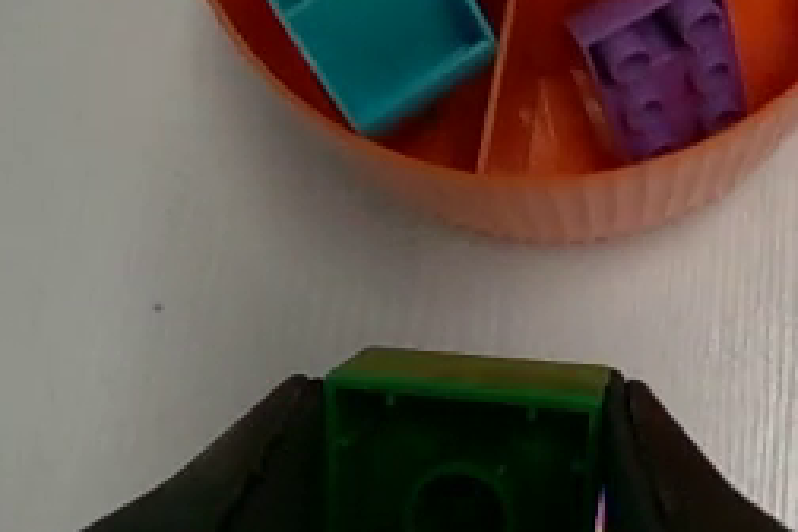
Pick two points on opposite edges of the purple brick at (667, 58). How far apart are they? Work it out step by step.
Physical size ≈ 2.9 cm
Edges: (599, 86), (731, 32)
Size in pixels = sqrt((731 - 599)^2 + (86 - 32)^2) = 143 px
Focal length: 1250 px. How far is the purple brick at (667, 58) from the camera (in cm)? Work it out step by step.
Depth = focal length * physical size / size in pixels = 1250 * 2.9 / 143 = 25.3 cm
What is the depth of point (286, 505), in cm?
11.7
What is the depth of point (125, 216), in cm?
33.5
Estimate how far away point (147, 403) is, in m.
0.327
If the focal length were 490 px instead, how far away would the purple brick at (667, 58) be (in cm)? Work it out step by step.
Depth = focal length * physical size / size in pixels = 490 * 2.9 / 143 = 9.9 cm
